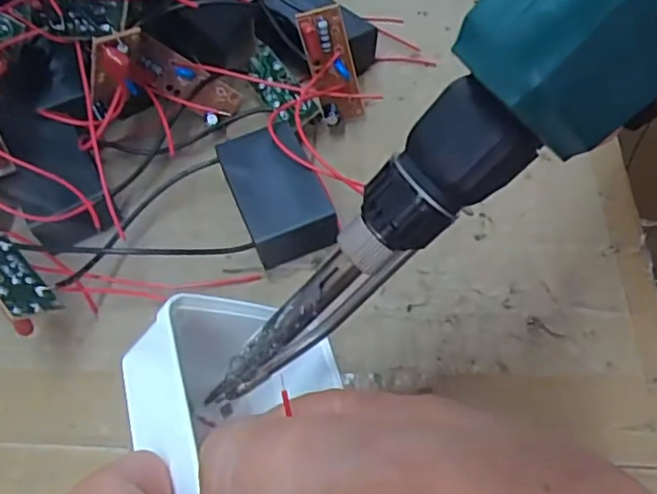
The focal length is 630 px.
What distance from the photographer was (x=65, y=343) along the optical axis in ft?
0.686

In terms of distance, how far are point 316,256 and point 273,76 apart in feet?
0.272

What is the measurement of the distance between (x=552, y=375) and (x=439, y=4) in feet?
0.600

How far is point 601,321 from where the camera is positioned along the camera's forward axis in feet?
0.651

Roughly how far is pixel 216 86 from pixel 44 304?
108 mm

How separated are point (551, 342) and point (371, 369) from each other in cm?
5.6

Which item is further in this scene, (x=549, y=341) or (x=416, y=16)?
(x=416, y=16)

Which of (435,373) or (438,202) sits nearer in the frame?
(438,202)

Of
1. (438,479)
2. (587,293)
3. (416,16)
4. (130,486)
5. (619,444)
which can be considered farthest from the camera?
(416,16)

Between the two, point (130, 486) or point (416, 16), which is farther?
point (416, 16)

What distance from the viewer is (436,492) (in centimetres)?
9.4

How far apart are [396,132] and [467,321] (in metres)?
0.087

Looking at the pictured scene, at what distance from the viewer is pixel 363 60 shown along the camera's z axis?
265mm

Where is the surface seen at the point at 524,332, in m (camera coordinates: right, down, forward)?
(0.061, 0.027, 0.199)

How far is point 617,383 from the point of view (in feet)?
0.616

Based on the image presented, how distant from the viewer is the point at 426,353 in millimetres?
197

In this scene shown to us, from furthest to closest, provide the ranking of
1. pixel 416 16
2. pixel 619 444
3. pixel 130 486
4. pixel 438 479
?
1. pixel 416 16
2. pixel 619 444
3. pixel 130 486
4. pixel 438 479

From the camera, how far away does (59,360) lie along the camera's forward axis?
206 millimetres

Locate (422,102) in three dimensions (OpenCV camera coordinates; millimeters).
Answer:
(38, -60, 261)

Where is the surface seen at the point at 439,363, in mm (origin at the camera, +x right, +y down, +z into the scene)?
(34, 36, 195)

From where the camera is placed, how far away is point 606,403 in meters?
0.185

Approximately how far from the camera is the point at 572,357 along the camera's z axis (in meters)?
0.194

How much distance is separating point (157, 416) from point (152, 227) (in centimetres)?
10.6
